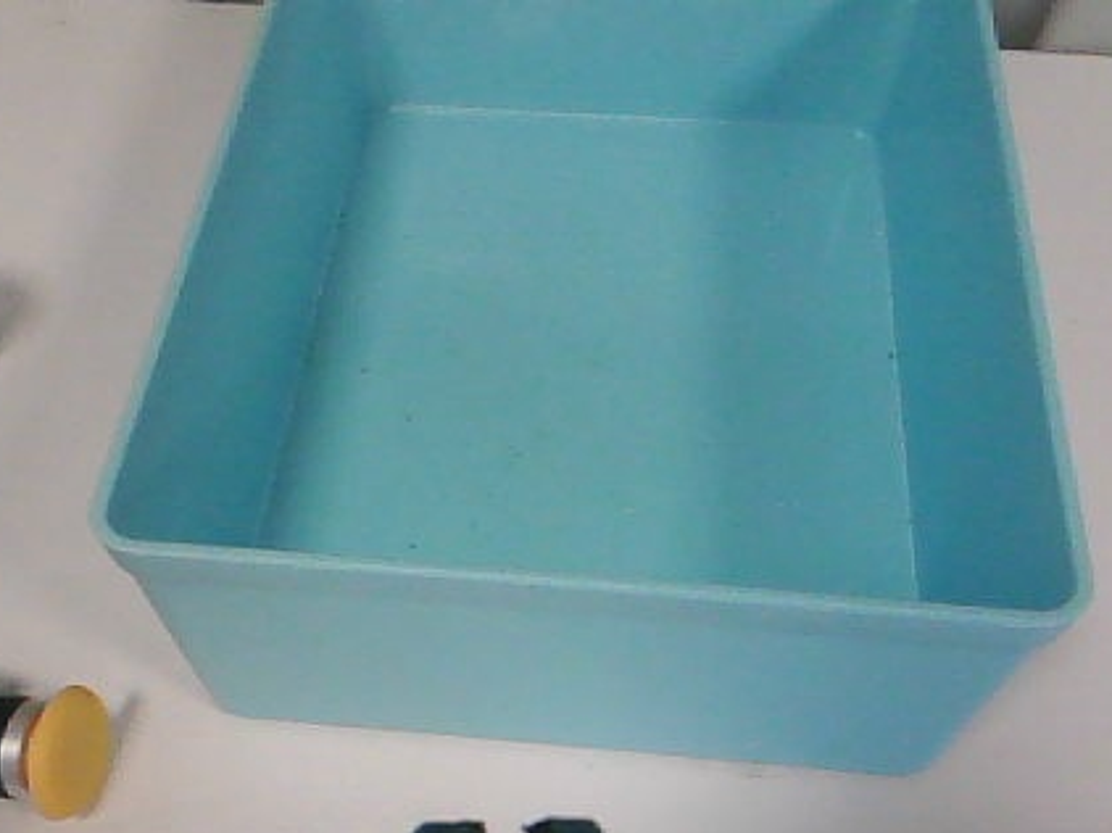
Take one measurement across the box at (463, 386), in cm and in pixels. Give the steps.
True span: about 23.9 cm
Opposite edges: (143, 386), (1052, 386)
Span in the image = 1052 - 143 = 909 px
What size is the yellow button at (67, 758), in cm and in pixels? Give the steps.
True span: about 3.6 cm
Opposite edges: (67, 689), (67, 815)
Span in the image = 815 - 689 = 126 px
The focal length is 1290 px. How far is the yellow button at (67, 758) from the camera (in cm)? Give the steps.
Distance from the camera = focal length * true span / span in the image = 1290 * 3.6 / 126 = 36.9 cm
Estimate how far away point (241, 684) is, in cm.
38.1
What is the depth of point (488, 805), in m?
0.388
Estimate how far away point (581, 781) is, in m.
0.392
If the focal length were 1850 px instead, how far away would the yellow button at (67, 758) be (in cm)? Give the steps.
Distance from the camera = focal length * true span / span in the image = 1850 * 3.6 / 126 = 52.9 cm
